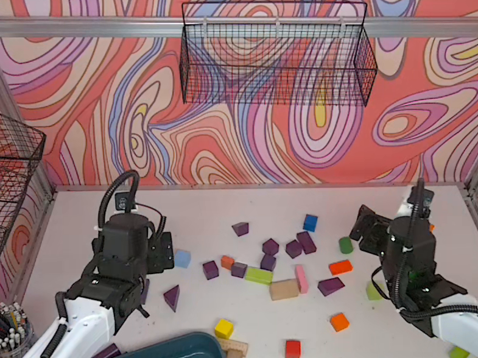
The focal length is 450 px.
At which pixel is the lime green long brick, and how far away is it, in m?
(264, 277), 1.039 m
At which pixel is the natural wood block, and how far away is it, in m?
(281, 290), 1.017 m
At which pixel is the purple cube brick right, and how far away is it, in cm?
(307, 244), 109.6 cm
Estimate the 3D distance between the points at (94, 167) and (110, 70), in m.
0.303
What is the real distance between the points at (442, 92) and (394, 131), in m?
0.140
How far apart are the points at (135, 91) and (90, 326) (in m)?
0.672
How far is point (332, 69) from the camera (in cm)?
101.7
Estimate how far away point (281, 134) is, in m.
1.146
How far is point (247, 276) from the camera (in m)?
1.040
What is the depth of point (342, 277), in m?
1.041
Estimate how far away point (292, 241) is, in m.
1.082
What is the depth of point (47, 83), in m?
1.018
